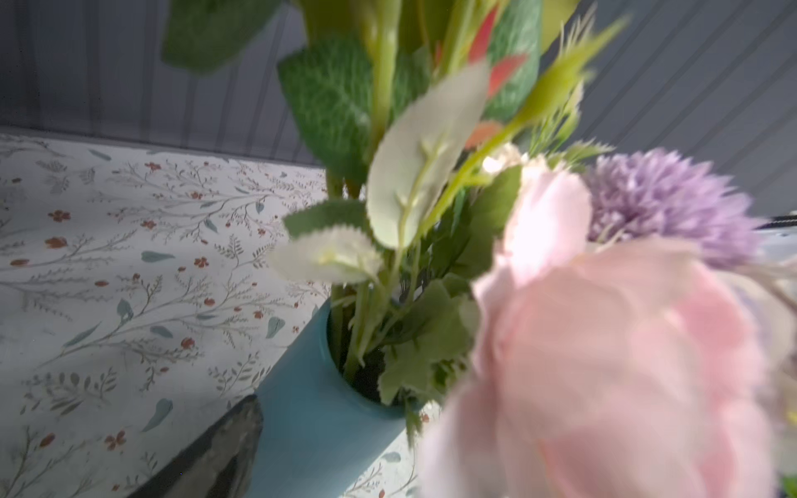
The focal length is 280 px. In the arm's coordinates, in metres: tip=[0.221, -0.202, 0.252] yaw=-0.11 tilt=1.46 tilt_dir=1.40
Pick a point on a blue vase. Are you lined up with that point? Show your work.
Blue vase: at (319, 414)
Where the gripper would land if lowered vertically: below the image
Gap right in the image ≈ -0.015 m
Gap up in the image ≈ 0.016 m
Image right, in the arm's axes = (cos(yaw), sin(yaw)) = (cos(-0.11), sin(-0.11)) = (0.994, -0.110)
Image up, in the arm's axes = (-sin(yaw), cos(yaw)) = (0.110, 0.994)
Move = gap right × image right + gap up × image up = -0.015 × (0.994, -0.110) + 0.016 × (0.110, 0.994) = (-0.013, 0.018) m
Goal = tip + move = (0.221, -0.202) + (-0.013, 0.018) = (0.208, -0.184) m
Length of the move = √((-0.013)² + 0.018²) = 0.022 m
Lined up (within 0.02 m)? 0.022 ≥ 0.02, so no
